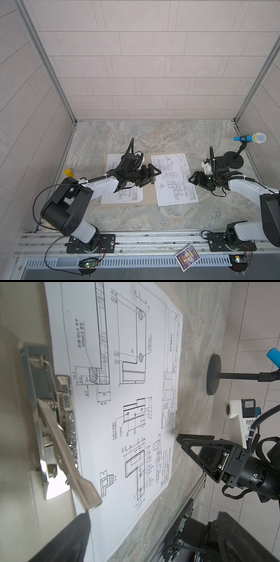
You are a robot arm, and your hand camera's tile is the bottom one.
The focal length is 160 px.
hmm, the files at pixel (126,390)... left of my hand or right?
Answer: Pretty sure it's left.
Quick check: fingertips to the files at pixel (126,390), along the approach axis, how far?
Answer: 108 mm more.
